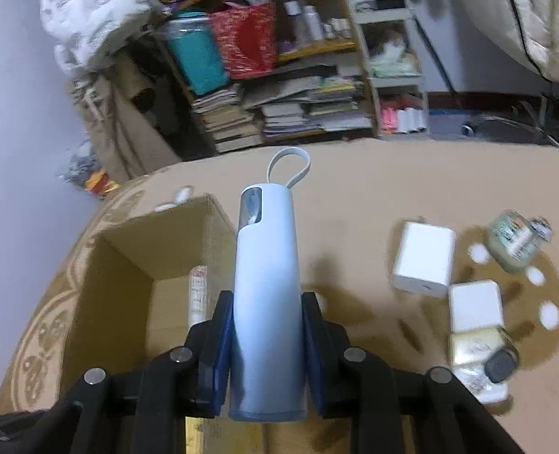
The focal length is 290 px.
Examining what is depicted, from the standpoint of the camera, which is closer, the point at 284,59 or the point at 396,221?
the point at 396,221

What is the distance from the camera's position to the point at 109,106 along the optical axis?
91.3 centimetres

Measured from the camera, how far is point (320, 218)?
0.340m

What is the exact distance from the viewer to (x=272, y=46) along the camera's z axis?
80.2 centimetres

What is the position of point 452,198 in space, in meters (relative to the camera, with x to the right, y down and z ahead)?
(0.204, -0.033, 0.294)

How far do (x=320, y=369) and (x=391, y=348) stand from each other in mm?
180

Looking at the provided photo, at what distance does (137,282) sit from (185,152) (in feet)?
3.397

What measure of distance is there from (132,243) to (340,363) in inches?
10.54

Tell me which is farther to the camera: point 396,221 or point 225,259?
point 396,221

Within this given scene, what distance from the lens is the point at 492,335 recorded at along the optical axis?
0.174m

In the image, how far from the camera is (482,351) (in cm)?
17.1

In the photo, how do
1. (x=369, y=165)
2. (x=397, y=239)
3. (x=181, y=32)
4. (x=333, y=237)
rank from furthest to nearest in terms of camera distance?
(x=181, y=32) → (x=369, y=165) → (x=333, y=237) → (x=397, y=239)

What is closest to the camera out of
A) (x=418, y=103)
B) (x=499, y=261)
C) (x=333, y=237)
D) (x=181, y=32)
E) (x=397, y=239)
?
(x=499, y=261)

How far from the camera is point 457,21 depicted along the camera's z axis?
76.5cm

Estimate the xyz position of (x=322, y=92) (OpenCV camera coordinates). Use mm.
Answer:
(160, -485, 955)

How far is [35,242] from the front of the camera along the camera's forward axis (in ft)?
2.949

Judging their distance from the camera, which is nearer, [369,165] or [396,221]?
[396,221]

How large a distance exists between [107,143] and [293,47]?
0.815m

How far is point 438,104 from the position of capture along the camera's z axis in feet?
3.548

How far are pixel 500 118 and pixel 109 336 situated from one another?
1254mm

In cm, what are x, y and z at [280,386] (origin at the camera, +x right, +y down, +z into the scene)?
(0.1, 5.4, 8.7)

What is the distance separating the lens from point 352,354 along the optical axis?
7.8cm

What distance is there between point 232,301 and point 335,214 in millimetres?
245
